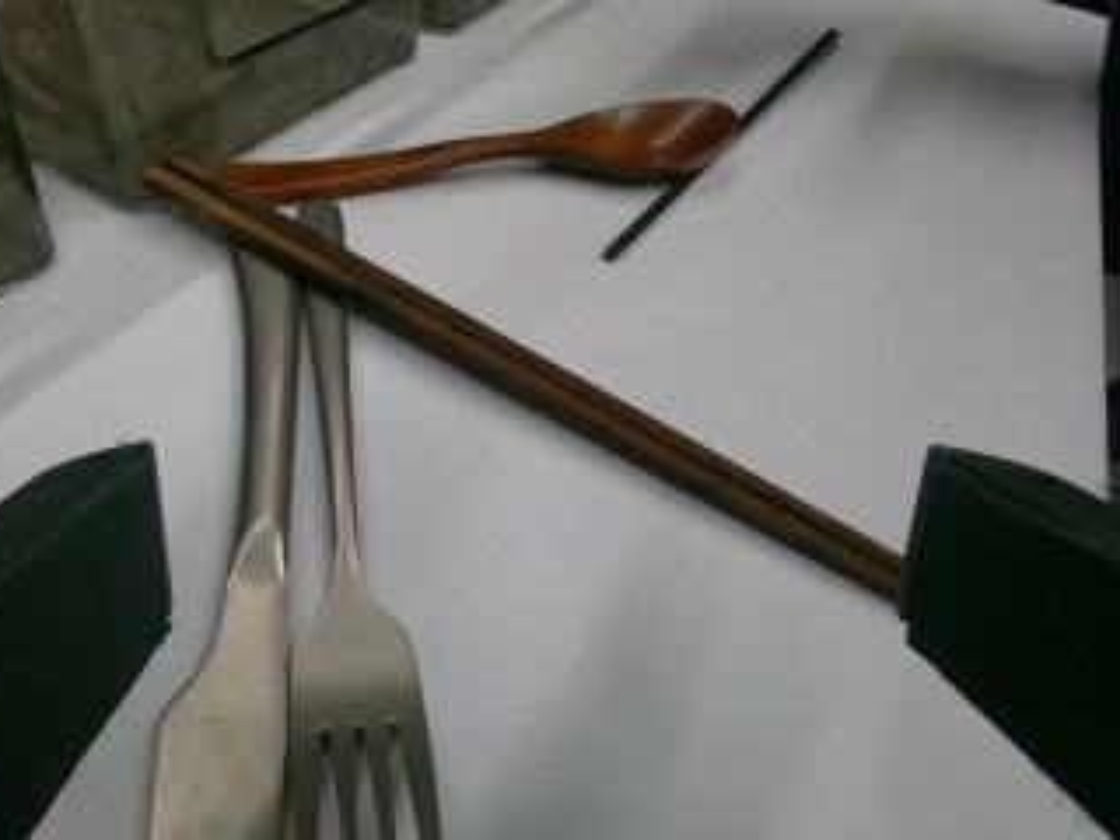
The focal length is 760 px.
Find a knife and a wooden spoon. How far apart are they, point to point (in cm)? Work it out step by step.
Knife: at (222, 743), depth ≈ 12.6 cm
Wooden spoon: at (642, 141), depth ≈ 25.5 cm
Difference across the image ≈ 17.8 cm
Depth difference = 25.5 - 12.6 = 12.9 cm
Distance = √(difference across the image² + depth difference²) = √(17.8² + 12.9²) = 22.0 cm
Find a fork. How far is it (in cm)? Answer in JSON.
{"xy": [355, 670], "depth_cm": 13.8}
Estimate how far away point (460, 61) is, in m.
0.31
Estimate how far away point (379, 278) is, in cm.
19.6
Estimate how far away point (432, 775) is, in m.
0.13
